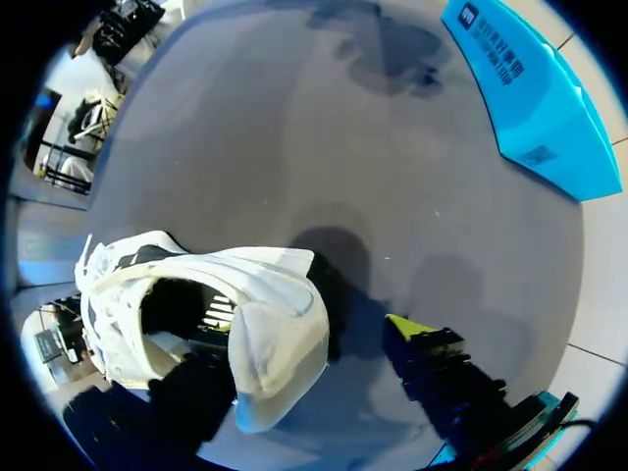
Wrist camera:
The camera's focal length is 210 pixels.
the surface at <419, 376> depth (from camera)	61 mm.
depth at the surface at <251, 308>	66 mm.
the surface at <340, 386> depth estimate	159 mm.
the surface at <416, 109> → the surface at <480, 166> length	90 mm.
the surface at <419, 376> distance from the surface at <250, 307>	68 mm.
the surface at <250, 307> observed depth	67 mm.
